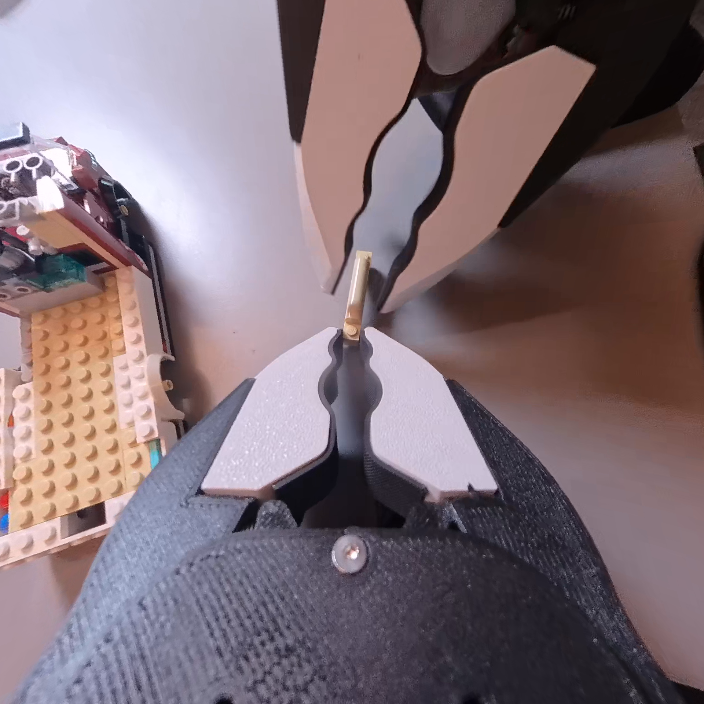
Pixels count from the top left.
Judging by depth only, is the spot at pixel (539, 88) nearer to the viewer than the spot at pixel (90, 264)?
Yes.

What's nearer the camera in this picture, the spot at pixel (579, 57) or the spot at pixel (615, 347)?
The spot at pixel (579, 57).

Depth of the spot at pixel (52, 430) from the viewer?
11.8 centimetres.

